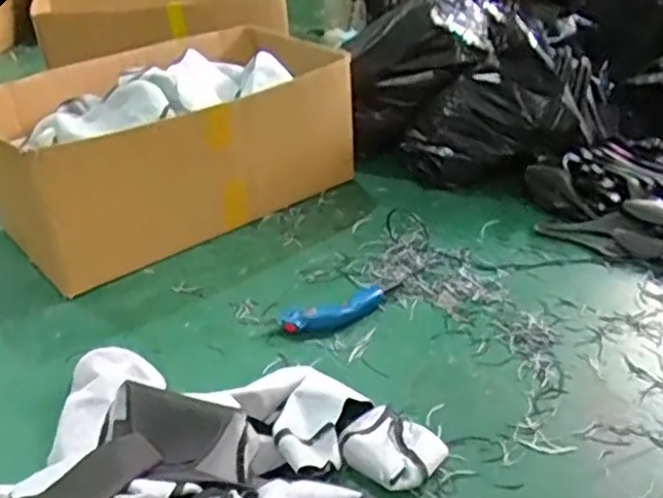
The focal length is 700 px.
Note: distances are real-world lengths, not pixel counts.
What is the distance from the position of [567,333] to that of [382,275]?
37.8cm

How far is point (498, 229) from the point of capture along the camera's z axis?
1.56 metres

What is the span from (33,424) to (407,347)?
2.077ft

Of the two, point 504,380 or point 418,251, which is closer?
point 504,380

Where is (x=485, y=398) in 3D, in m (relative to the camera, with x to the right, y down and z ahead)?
(0.249, 0.241, 1.117)

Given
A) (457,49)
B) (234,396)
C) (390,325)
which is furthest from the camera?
(457,49)

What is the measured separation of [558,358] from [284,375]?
0.48 meters

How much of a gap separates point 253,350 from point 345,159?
0.62 metres

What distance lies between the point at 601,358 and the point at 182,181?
0.86m

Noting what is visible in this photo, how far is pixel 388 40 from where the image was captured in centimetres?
171.7

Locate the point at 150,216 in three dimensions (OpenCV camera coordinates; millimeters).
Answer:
(-365, -65, 1404)

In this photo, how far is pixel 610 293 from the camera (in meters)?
1.36

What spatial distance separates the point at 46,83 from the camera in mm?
1533

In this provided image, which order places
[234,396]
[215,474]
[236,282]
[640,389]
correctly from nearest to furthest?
1. [215,474]
2. [234,396]
3. [640,389]
4. [236,282]

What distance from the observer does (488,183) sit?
170.0 cm

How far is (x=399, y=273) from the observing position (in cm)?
142.9

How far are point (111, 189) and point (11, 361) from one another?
1.190 ft

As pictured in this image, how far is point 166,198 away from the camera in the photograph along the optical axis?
140.9cm

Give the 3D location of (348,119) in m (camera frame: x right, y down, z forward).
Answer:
(0.041, -0.301, 1.638)

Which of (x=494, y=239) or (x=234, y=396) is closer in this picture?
(x=234, y=396)

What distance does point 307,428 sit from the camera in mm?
1002

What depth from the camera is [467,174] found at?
1713mm

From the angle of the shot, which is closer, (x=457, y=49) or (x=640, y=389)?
(x=640, y=389)
